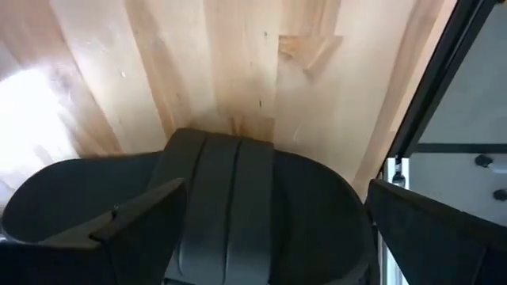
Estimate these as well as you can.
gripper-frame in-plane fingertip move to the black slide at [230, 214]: 1.0 in left / 1.4 in down
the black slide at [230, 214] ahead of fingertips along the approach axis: 1.3 in
